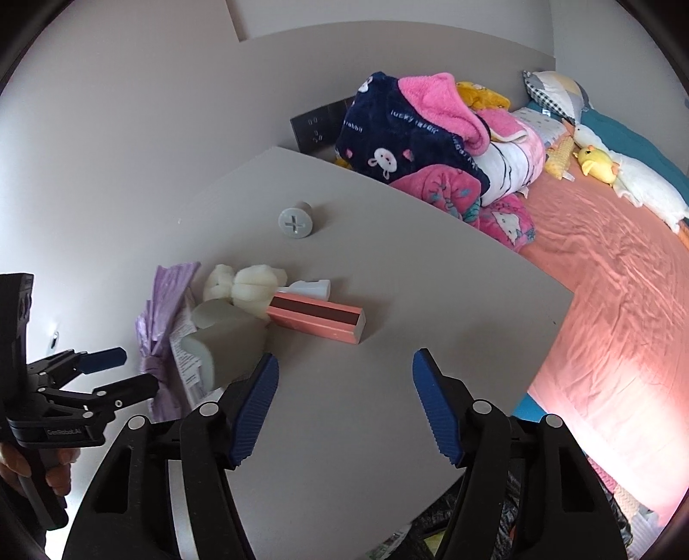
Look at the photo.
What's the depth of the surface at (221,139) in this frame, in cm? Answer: Depth: 35.4 cm.
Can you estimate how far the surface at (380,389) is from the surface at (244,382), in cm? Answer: roughly 9.1 cm
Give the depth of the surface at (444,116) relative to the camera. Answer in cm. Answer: Roughly 33.0 cm.
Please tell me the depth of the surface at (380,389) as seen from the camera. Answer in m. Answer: I'd estimate 0.153 m.
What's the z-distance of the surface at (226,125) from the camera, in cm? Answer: About 34.3 cm from the camera.
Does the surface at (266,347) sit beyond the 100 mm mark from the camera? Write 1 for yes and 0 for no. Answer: 1
